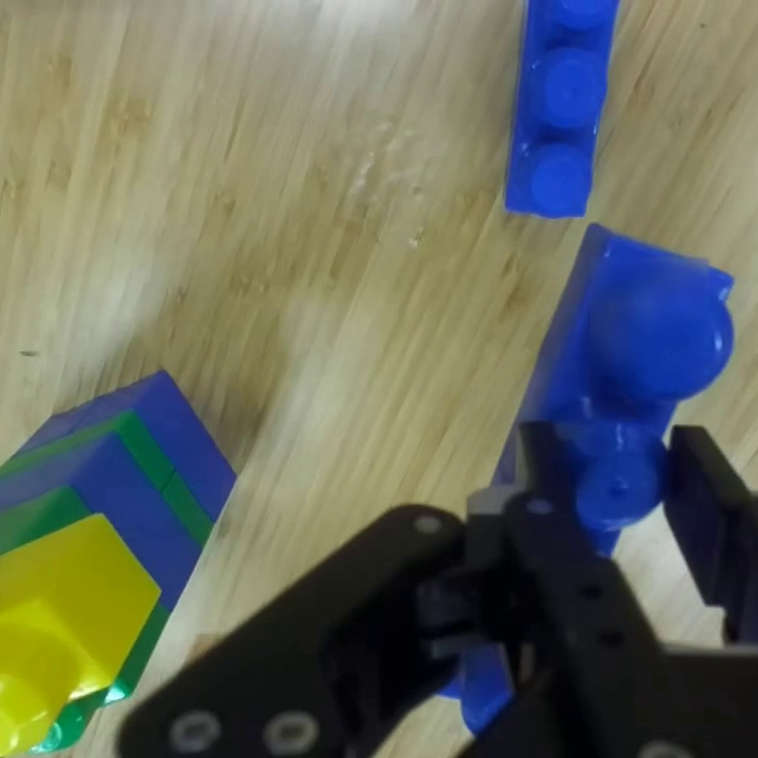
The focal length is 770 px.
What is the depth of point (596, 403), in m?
0.165
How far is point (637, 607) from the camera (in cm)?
9.4
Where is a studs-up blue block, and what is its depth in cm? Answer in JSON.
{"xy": [565, 143], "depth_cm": 25.8}
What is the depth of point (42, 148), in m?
0.302
